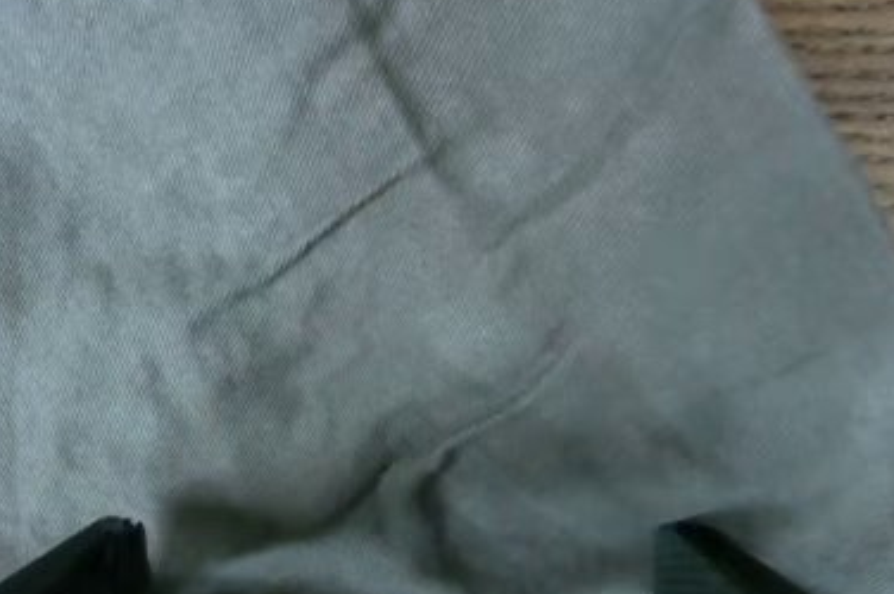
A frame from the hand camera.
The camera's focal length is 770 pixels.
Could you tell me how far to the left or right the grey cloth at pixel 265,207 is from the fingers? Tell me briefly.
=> 2cm left, more or less.
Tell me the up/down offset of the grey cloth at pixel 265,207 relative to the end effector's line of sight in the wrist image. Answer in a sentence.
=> Offset is 4cm up.
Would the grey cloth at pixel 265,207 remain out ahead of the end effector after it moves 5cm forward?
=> No.
